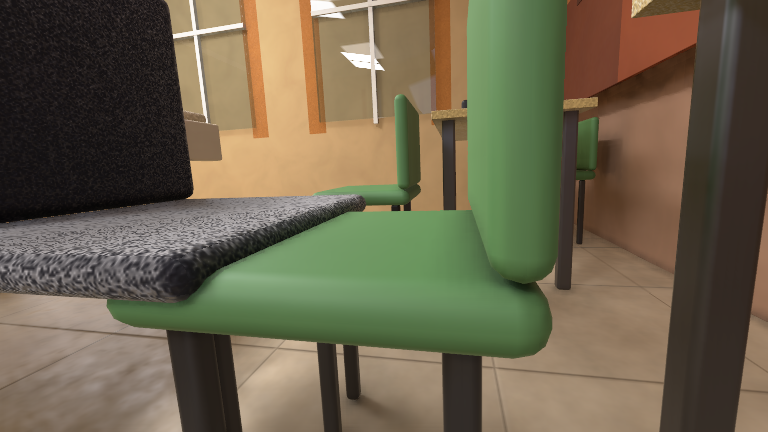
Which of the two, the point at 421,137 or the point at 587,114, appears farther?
the point at 421,137

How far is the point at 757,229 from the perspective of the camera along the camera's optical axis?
1.028 feet

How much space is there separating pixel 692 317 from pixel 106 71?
0.93m

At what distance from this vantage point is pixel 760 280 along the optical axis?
95.6cm

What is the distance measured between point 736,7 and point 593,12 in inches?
76.98

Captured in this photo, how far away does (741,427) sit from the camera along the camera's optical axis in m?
0.59

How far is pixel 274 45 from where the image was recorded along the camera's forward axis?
119.80 inches

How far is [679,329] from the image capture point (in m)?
0.36

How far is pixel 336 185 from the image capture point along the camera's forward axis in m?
3.13

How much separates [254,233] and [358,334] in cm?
16.1

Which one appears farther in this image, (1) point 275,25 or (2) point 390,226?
(1) point 275,25

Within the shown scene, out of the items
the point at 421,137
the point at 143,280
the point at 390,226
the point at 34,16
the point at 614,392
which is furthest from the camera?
the point at 421,137

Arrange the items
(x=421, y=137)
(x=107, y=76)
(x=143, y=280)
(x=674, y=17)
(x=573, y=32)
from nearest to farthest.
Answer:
(x=143, y=280), (x=107, y=76), (x=674, y=17), (x=573, y=32), (x=421, y=137)

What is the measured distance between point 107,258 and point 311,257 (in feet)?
0.48

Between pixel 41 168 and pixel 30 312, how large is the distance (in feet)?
4.16

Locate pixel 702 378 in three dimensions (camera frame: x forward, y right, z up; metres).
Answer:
(0.345, 0.345, -0.176)

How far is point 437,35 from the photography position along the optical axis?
271.7cm

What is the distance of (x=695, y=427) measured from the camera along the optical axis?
0.35m

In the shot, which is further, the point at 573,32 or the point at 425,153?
the point at 425,153

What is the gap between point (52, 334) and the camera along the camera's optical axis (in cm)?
106.7

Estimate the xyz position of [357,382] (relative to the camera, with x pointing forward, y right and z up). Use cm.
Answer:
(69.0, -5.7, -36.1)

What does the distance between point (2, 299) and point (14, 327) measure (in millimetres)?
475

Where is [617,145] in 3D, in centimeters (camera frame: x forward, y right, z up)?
(179.3, 131.6, 39.7)
